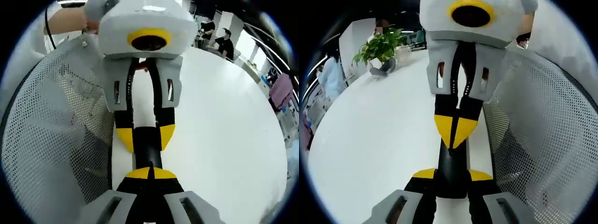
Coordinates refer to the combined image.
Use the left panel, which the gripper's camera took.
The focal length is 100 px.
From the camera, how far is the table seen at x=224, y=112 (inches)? It's about 8.3 in away.
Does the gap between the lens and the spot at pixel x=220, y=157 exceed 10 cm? Yes
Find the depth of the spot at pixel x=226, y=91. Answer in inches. Estimated at 10.6 in.
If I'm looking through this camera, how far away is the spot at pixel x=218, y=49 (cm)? It's about 126.1 cm away.
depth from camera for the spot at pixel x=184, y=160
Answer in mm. The camera is 148 mm from the spot at pixel x=184, y=160.
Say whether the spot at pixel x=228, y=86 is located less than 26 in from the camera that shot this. Yes
